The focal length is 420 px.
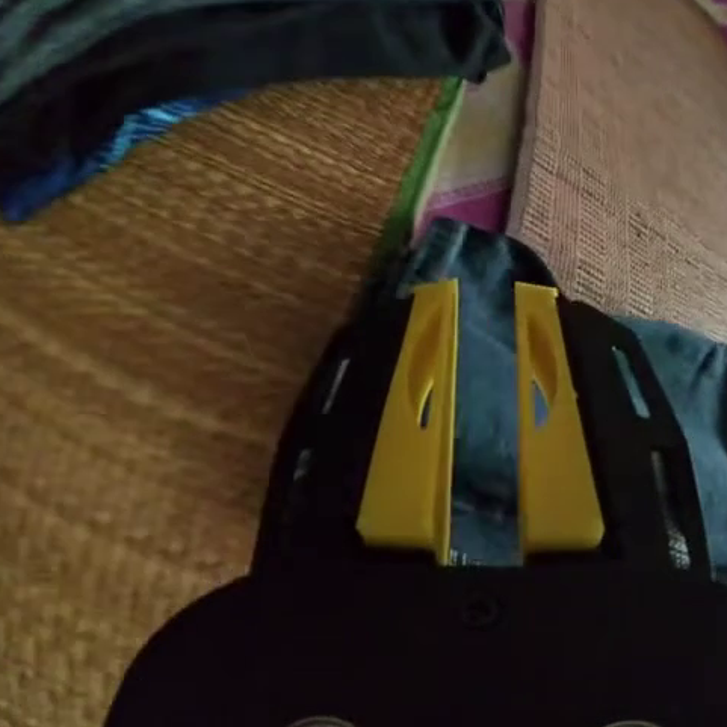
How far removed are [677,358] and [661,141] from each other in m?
0.340

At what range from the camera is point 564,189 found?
32.7 centimetres

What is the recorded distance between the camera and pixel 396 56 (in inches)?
9.23

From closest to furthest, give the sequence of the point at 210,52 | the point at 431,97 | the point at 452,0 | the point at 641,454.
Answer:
the point at 641,454, the point at 210,52, the point at 452,0, the point at 431,97

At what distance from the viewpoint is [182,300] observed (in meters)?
0.212

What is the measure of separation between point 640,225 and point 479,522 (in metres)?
0.337

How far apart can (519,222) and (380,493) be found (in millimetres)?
282

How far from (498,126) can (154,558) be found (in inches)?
15.54

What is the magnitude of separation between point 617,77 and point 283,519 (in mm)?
655

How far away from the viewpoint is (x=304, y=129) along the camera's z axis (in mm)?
250

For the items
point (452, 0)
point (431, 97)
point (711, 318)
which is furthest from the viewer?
point (711, 318)

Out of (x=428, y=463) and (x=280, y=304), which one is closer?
(x=428, y=463)

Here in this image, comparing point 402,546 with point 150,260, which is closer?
point 402,546

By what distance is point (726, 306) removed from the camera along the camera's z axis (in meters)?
0.379

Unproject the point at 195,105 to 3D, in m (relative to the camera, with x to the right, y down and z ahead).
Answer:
(-0.104, -0.137, 0.211)

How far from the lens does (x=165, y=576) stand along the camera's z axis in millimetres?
181

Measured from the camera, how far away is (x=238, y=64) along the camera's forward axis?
191 mm

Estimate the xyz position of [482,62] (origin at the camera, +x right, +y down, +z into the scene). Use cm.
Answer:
(8.0, -22.9, 26.6)

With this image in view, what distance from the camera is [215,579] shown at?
0.614 feet

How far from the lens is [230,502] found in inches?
7.81

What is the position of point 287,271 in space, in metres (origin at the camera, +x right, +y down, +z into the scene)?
(-0.042, -0.048, 0.231)

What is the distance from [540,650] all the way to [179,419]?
18.8 centimetres

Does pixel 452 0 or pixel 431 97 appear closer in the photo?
pixel 452 0
